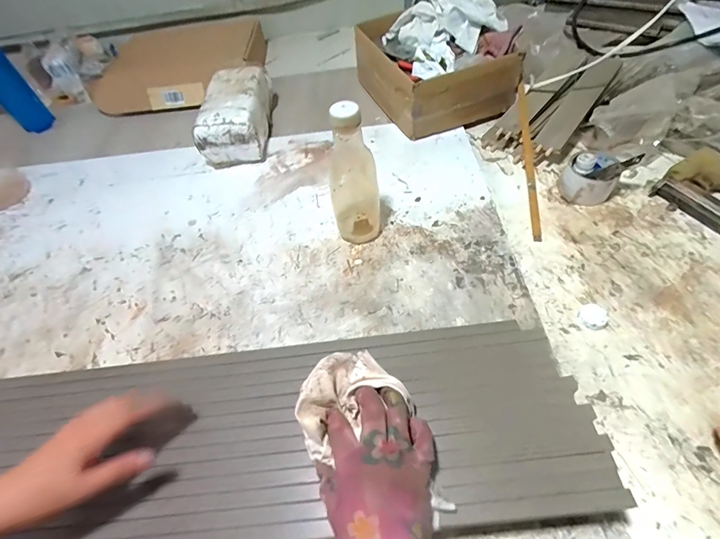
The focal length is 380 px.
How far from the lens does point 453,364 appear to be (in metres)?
0.434

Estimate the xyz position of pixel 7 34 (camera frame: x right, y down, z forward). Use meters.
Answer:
(-1.422, -0.950, 1.522)

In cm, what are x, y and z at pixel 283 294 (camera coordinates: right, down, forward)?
(-12.1, 4.0, 59.7)

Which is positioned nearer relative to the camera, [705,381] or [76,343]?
[705,381]

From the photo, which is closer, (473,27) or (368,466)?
(368,466)

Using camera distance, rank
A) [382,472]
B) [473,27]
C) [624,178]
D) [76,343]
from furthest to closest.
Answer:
1. [473,27]
2. [624,178]
3. [76,343]
4. [382,472]

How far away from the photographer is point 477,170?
2.423 feet

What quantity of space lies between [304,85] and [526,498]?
1026mm

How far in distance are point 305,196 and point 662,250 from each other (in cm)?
61.1

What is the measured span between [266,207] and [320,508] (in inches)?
20.83

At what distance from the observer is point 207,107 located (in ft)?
2.539

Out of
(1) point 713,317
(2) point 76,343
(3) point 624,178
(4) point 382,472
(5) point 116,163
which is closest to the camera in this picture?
(4) point 382,472

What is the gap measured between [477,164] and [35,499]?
0.772 metres

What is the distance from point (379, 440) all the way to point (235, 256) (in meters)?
0.435

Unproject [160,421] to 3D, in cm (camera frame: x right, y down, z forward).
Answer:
(-22.1, 16.9, 41.9)

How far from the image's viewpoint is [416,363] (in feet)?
1.440

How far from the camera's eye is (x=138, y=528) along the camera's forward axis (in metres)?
0.364

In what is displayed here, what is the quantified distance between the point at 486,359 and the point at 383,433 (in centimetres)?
16.2

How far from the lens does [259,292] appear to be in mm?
606

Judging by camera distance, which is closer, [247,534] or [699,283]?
[247,534]

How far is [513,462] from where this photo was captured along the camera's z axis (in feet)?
1.212

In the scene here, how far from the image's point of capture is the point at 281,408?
422 millimetres

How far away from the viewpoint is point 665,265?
581 millimetres
